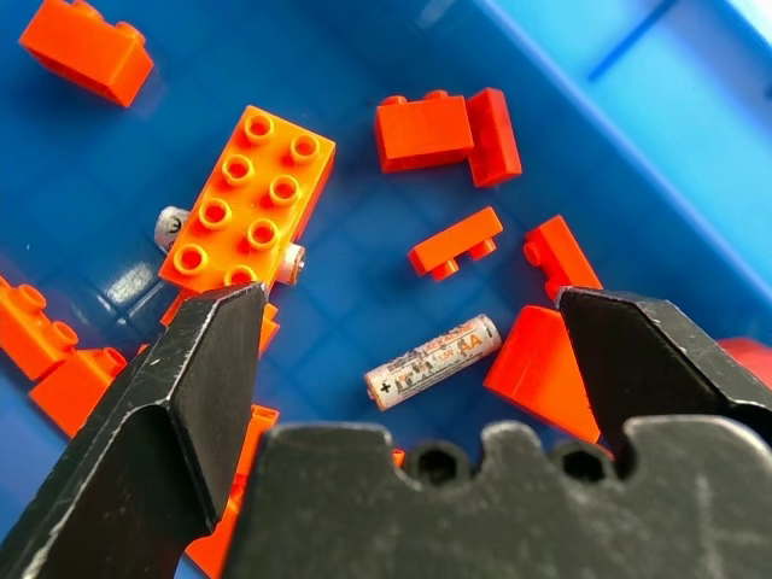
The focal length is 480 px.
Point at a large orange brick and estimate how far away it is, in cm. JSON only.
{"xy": [249, 199], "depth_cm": 14.3}
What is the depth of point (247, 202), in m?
0.14
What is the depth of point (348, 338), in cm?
16.3
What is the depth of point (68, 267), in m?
0.16
